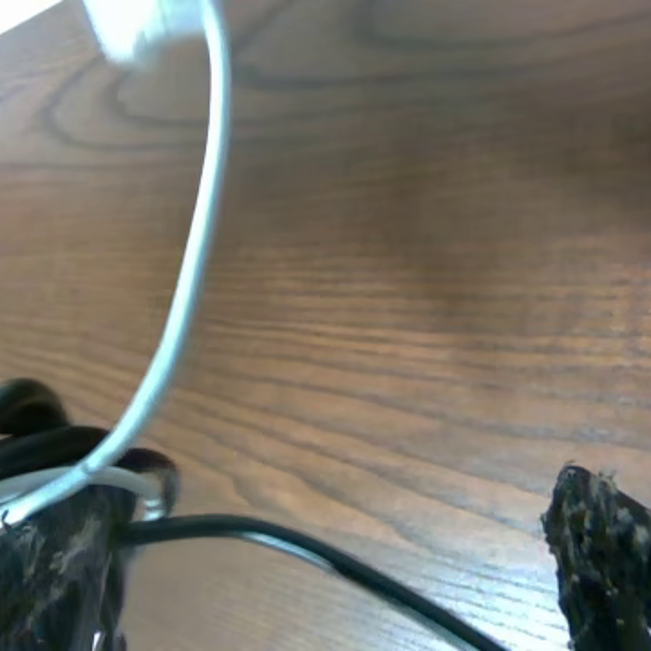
1. How far ahead of the fingertips is the white plug @ column 125, row 38, measured along the gripper's pointing direction?
A: 129.3 cm B: 69.5 cm C: 37.4 cm
C
2. how much up/down does the arm need to go, in the gripper's own frame, to face the white plug @ column 125, row 38 straight on
A: 8.2 cm down B: 8.2 cm up
B
3. Left or right: where is the white plug @ column 125, row 38 relative to the jaws?
A: right B: left
B
